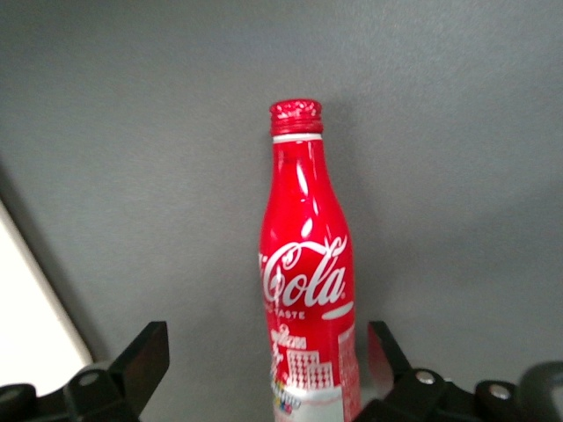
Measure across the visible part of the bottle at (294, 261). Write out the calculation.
Real size: about 4.5 cm
Edge pixels: (259, 263), (353, 258)
Apparent size = sqrt((353 - 259)^2 + (263 - 258)^2) = 94 px
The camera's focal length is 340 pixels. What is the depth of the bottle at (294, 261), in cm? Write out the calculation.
Depth = focal length * real size / apparent size = 340 * 4.5 / 94 = 16.3 cm
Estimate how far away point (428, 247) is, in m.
0.206
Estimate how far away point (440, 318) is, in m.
0.211
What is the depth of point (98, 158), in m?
0.225
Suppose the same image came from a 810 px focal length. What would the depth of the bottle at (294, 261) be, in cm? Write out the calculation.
Depth = focal length * real size / apparent size = 810 * 4.5 / 94 = 38.8 cm
